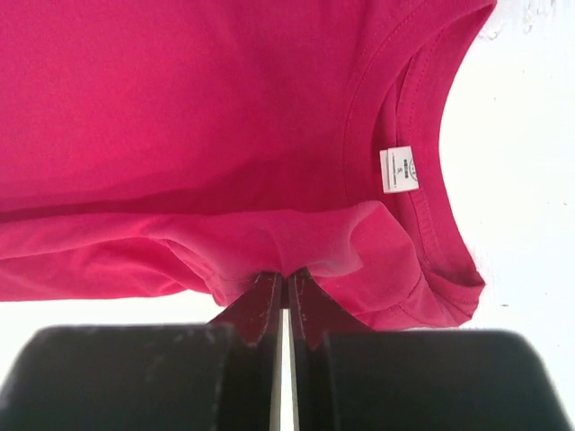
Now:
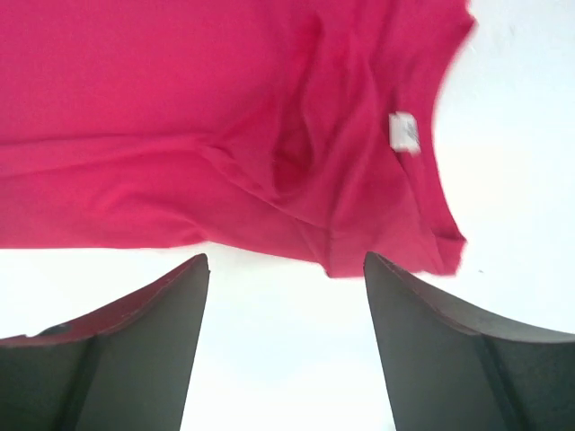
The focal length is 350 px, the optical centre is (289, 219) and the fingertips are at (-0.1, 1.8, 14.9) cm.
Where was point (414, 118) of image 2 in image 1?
[411, 150]
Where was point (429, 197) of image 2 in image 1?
[438, 234]
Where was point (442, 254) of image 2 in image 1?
[457, 301]
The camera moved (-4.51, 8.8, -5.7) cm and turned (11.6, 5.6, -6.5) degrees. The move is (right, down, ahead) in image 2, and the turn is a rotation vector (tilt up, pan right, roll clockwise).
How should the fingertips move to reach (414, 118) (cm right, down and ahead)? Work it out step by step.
Same point in image 1: (411, 150)
Lens distortion: small
Corrected for the turn = (411, 150) rotated by (-11.6, -5.6, 6.5) degrees = (375, 234)
Disparity in y = 234 - 118 = 116 px
Pixels from centre = 234 - 219 = 15 px
Depth = (focal length · move down - pixels from centre · move ahead) / disparity = (350 · 8.8 - 15 · (-5.7)) / 116 = (3080 - (-85.5)) / 116 = 3165.5 / 116 = 27.3 cm
Right of the camera = (x - centre x) · depth / focal length = (414 - 289) · 27.3 / 350 = 9.8 cm
Down from the camera = (y - centre y) · depth / focal length = (118 - 219) · 27.3 / 350 = -7.9 cm
Offset = (right, down, depth) - fingertips = (9.8, -7.9, 27.3) - (-0.1, 1.8, 14.9) = (9.9, -9.7, 12.4) cm
Between the fingers? no
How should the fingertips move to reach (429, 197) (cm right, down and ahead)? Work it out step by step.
Same point in image 1: (438, 234)
Lens distortion: small
Corrected for the turn = (438, 234) rotated by (-11.6, -5.6, 6.5) degrees = (397, 320)
Disparity in y = 320 - 197 = 123 px
Pixels from centre = 320 - 219 = 101 px
Depth = (focal length · move down - pixels from centre · move ahead) / disparity = (350 · 8.8 - 101 · (-5.7)) / 123 = (3080 - (-575.7)) / 123 = 3655.7 / 123 = 29.7 cm
Right of the camera = (x - centre x) · depth / focal length = (429 - 289) · 29.7 / 350 = 11.9 cm
Down from the camera = (y - centre y) · depth / focal length = (197 - 219) · 29.7 / 350 = -1.9 cm
Offset = (right, down, depth) - fingertips = (11.9, -1.9, 29.7) - (-0.1, 1.8, 14.9) = (12.0, -3.7, 14.8) cm
Between the fingers? no
